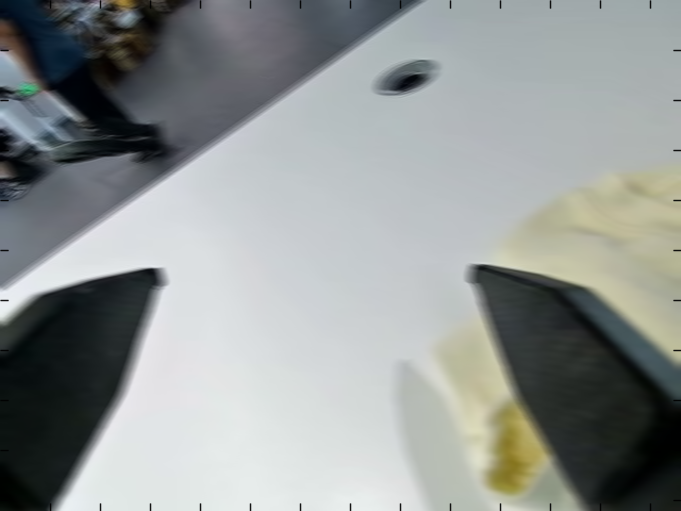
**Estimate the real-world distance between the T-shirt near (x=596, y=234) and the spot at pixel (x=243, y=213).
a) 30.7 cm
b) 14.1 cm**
a) 30.7 cm

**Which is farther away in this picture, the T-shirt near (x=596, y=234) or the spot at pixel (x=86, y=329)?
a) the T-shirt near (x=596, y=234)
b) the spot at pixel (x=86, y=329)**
a) the T-shirt near (x=596, y=234)

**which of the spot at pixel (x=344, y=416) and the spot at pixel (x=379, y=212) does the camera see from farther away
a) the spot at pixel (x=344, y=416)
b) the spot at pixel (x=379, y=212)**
b) the spot at pixel (x=379, y=212)

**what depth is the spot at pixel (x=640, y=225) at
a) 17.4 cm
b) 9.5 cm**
a) 17.4 cm

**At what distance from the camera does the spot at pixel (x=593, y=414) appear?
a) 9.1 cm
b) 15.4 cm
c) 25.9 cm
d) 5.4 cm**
d) 5.4 cm

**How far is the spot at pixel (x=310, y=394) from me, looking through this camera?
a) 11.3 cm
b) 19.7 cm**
b) 19.7 cm

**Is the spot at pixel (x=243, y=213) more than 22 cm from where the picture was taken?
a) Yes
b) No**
a) Yes

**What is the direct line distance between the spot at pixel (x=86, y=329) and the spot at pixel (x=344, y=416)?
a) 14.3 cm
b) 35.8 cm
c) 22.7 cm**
a) 14.3 cm

